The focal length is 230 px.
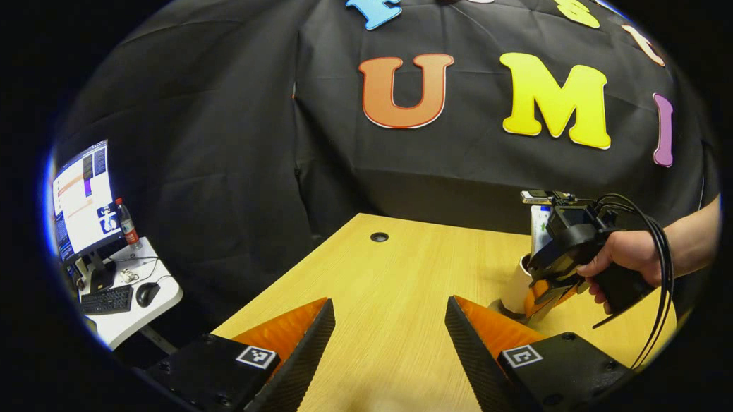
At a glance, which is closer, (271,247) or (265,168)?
(265,168)

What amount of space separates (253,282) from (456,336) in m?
0.85

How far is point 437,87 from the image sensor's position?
53.8 cm

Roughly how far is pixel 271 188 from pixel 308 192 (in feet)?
0.51

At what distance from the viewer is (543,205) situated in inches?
9.06

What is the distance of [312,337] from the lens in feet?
0.32

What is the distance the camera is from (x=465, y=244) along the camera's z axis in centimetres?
54.2

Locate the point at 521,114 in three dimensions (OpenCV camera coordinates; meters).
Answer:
(0.408, -0.291, 0.458)

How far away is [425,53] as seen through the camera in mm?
511

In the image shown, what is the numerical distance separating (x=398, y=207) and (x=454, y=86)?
0.45 metres

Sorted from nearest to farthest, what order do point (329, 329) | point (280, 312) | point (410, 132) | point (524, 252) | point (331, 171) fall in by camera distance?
point (329, 329) < point (280, 312) < point (524, 252) < point (410, 132) < point (331, 171)

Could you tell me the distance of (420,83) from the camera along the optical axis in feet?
1.82

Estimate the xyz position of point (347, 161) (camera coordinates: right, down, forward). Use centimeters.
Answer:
(-6.4, -16.4, 71.7)

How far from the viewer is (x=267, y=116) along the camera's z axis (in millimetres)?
635

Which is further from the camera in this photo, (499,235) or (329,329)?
(499,235)

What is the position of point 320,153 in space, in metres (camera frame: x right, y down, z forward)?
(-0.165, -0.210, 0.770)

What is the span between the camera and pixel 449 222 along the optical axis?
652 millimetres

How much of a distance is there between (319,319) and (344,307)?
0.945 ft

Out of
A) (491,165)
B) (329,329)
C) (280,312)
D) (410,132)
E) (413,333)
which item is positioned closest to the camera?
(329,329)

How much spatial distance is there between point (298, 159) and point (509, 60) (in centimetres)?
77.9

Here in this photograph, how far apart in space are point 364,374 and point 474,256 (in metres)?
0.39

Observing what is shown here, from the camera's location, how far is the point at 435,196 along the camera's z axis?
2.096ft

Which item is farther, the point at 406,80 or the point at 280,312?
the point at 406,80
